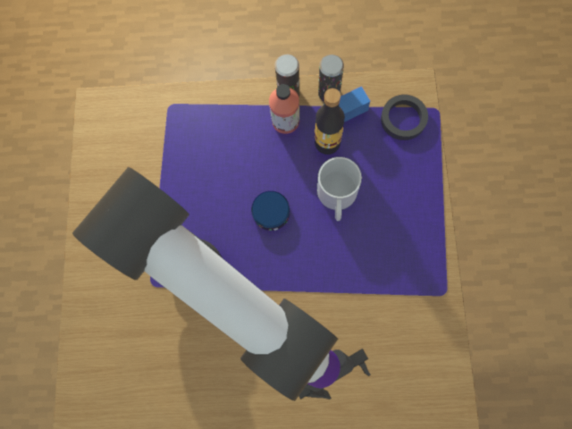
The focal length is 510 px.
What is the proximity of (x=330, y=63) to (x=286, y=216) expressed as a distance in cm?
34.3

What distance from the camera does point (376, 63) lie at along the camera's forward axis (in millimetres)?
2014

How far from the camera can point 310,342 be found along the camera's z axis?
2.175 ft

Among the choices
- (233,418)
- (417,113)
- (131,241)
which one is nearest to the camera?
(131,241)

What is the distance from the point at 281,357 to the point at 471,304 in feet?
4.249

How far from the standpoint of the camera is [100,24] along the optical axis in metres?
2.106

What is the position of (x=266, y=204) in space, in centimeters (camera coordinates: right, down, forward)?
(-4.2, -2.3, 113.1)

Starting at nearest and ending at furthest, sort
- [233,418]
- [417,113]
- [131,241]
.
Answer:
[131,241] → [233,418] → [417,113]

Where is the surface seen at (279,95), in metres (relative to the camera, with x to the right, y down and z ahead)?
(-0.014, -0.248, 1.071)

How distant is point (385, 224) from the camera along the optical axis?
114.5 cm

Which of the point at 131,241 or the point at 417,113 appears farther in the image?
the point at 417,113

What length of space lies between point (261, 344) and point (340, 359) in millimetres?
214

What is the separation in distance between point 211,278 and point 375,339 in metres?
0.574

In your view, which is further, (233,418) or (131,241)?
(233,418)

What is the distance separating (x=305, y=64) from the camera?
2.025 m

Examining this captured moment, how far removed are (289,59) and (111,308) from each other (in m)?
0.665

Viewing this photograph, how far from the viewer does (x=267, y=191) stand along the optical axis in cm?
113.9

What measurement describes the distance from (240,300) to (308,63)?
5.123ft

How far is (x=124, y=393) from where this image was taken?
3.540 ft

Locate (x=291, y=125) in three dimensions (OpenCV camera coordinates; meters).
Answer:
(0.013, -0.203, 1.173)

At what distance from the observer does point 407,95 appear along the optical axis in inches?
47.02

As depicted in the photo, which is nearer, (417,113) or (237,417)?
(237,417)

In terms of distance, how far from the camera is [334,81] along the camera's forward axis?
1123mm
